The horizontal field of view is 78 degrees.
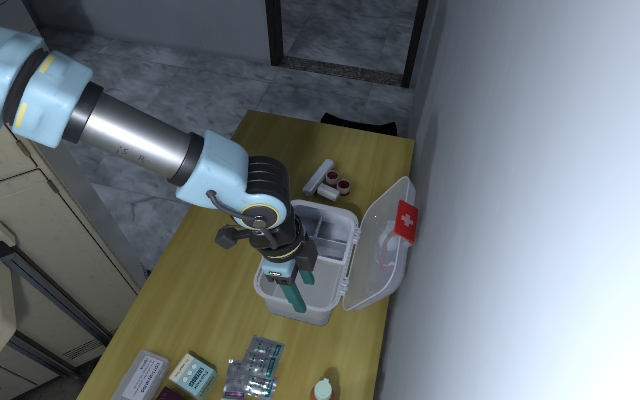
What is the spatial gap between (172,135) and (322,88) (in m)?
2.146

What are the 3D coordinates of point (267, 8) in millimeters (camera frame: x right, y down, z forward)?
(-304, -1108, 2297)

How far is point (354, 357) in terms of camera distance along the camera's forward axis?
0.734 m

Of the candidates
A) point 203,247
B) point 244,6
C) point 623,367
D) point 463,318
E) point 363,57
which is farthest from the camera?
point 363,57

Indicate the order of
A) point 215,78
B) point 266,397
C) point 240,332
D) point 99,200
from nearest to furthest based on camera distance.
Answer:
1. point 266,397
2. point 240,332
3. point 99,200
4. point 215,78

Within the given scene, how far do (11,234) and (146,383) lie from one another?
1.250 feet

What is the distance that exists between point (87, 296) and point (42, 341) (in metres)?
0.188

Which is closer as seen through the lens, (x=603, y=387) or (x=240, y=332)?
(x=603, y=387)

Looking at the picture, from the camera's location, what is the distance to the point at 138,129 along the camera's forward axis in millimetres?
377

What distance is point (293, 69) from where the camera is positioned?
256.8cm

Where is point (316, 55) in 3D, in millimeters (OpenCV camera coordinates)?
(-24, -974, 2675)

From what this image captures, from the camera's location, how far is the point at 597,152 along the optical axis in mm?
134

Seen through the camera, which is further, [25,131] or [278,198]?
[278,198]

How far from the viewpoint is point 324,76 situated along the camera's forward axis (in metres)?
2.525

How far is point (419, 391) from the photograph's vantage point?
34.6cm

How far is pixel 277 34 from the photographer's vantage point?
2443 millimetres

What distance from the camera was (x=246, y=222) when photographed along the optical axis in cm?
45.0

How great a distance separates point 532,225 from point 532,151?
0.137 ft

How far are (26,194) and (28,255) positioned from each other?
17.3 centimetres

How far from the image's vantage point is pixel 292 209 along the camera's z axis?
20.80 inches

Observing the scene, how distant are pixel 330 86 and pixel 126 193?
1.322m

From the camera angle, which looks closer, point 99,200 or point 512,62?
point 512,62

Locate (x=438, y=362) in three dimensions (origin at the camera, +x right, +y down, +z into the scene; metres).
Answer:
(0.089, 0.122, 0.299)
